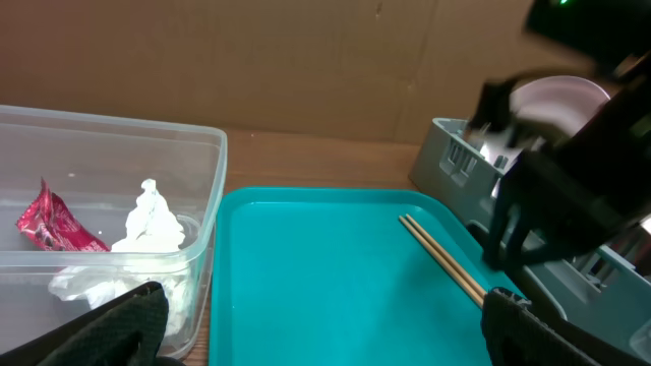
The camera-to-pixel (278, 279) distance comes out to 0.314 metres.
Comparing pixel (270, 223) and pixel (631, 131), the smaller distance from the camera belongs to pixel (631, 131).
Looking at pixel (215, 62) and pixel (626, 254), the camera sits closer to pixel (626, 254).
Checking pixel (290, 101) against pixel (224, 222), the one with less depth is pixel (224, 222).
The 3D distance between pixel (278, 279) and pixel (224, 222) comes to 0.093 metres.
